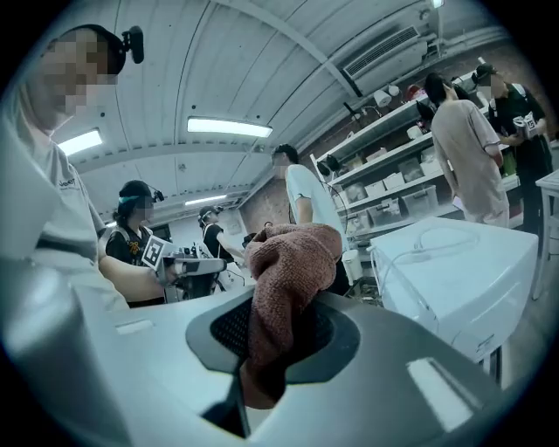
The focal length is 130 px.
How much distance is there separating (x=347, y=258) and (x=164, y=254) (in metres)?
1.788

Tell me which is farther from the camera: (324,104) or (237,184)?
(237,184)

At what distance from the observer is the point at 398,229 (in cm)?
133.2

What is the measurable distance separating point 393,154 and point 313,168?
1.676m

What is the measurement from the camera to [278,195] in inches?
146.51

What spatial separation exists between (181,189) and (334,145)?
3.711m

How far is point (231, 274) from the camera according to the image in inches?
46.98

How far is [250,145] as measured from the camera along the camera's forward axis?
2.433 meters

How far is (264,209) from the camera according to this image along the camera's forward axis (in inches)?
173.39

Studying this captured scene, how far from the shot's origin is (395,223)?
133.3cm

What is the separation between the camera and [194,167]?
2376 millimetres

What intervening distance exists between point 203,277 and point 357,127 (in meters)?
2.754

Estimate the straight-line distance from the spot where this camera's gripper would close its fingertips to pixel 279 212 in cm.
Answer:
378.0

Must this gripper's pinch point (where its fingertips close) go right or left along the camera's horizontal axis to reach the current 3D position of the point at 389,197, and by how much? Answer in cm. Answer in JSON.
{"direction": "right", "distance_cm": 145.9}

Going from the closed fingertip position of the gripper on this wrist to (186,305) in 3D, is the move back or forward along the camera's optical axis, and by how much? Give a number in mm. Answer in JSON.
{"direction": "back", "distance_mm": 48}

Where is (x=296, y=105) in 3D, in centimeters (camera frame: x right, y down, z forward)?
(29.4, -190.0, 174.2)

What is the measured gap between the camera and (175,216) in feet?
13.045

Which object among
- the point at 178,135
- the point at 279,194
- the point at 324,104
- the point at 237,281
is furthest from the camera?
the point at 279,194

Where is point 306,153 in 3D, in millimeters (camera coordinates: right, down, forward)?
(605, -1482, 2678)

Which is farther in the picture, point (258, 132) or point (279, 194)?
point (279, 194)

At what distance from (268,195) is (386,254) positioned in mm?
3909

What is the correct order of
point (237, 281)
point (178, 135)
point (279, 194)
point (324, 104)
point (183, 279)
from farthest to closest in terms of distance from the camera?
point (279, 194)
point (324, 104)
point (178, 135)
point (237, 281)
point (183, 279)

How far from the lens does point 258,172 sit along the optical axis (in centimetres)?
383.1

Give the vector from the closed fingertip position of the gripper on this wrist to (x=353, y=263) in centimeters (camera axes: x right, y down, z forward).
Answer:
(95.3, 49.1, 138.5)

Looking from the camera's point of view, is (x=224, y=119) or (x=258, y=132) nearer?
(x=224, y=119)

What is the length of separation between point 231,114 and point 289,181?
5.573 ft

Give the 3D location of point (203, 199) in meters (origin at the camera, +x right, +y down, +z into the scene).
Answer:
(-2.090, -0.578, 3.318)
